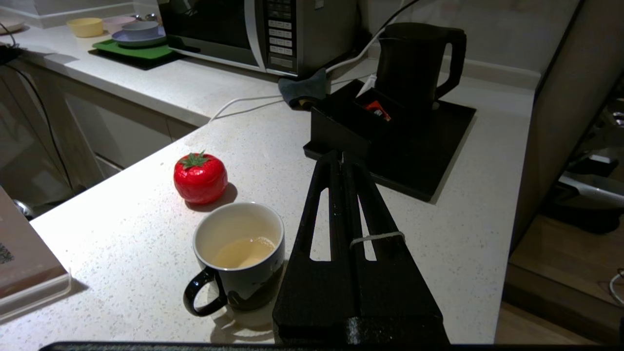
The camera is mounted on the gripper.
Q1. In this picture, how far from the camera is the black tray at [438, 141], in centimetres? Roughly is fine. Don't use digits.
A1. sixty-three centimetres

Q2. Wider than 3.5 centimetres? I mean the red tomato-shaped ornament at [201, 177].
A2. yes

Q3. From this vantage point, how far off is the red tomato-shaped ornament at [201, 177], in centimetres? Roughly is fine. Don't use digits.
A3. forty-five centimetres

